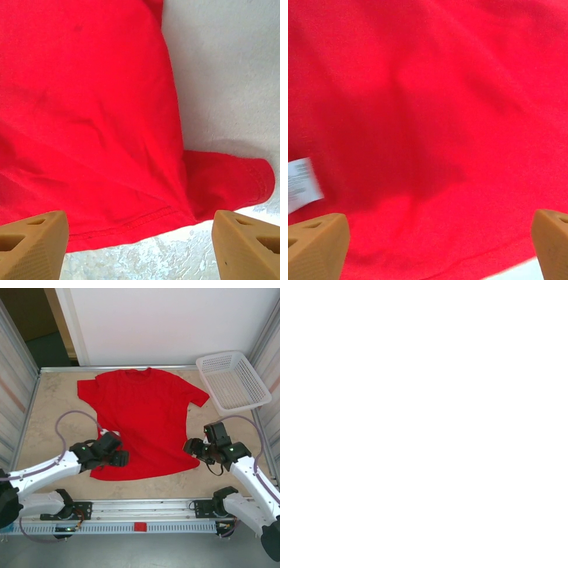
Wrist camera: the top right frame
[request] Horizontally speaking, is the white care label at (x=289, y=185) right of the tool tip?
[reply] no
[request] gripper pushed 2 cm where it points... still short of the white care label at (x=289, y=185)?
[reply] yes
